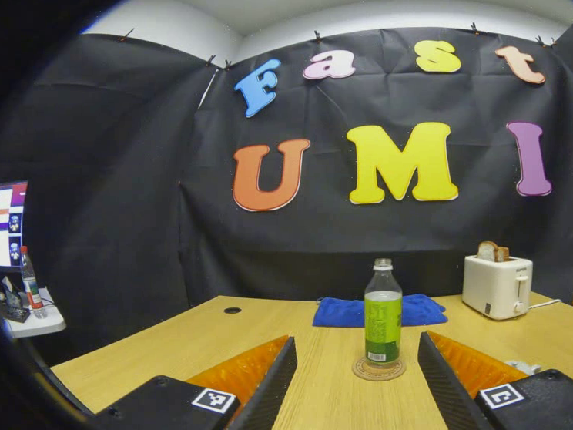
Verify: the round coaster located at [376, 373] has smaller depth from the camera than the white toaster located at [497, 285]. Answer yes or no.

yes

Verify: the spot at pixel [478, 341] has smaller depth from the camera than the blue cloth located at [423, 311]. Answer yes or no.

yes

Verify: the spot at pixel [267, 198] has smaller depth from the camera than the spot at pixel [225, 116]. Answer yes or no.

yes

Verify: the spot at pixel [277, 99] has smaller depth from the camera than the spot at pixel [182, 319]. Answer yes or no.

no

